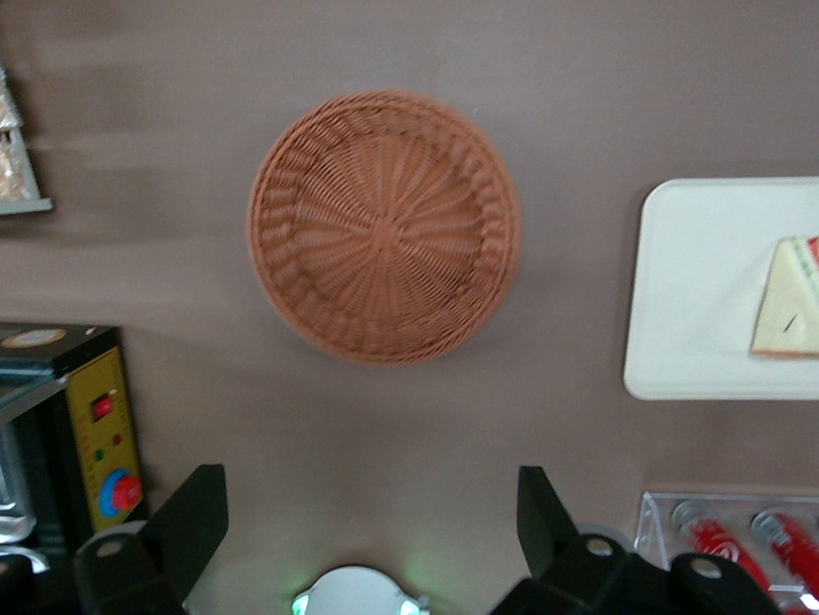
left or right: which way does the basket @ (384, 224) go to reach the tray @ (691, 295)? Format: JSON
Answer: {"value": "right"}
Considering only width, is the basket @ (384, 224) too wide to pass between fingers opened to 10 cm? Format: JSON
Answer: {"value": true}
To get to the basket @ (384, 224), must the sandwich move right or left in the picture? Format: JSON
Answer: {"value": "left"}
